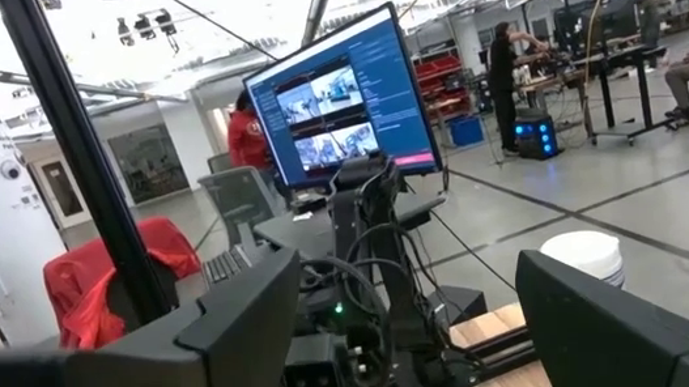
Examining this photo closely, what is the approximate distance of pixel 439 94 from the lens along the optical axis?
5550mm

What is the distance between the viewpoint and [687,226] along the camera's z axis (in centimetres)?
259.1

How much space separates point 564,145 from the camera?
512.4 centimetres

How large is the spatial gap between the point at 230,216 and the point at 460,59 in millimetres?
3841

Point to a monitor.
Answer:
(341, 94)

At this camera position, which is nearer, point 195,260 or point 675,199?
point 195,260

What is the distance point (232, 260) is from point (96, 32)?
167.04 inches

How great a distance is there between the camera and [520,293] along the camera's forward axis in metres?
0.101

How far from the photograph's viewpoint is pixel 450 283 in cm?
291.4

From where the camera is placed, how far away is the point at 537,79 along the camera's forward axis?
203.83 inches

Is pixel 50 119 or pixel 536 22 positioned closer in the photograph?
pixel 50 119

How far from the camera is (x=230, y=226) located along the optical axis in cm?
301.8

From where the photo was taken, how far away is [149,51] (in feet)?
15.444

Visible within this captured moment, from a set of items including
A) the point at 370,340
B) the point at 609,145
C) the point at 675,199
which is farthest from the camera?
the point at 609,145

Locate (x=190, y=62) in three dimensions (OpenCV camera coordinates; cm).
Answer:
(-170.5, -145.9, 479.5)

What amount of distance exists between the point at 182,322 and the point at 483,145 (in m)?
6.579

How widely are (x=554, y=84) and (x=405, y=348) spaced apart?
5.306 metres

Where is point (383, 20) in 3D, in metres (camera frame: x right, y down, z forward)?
(0.095, -0.412, 1.001)
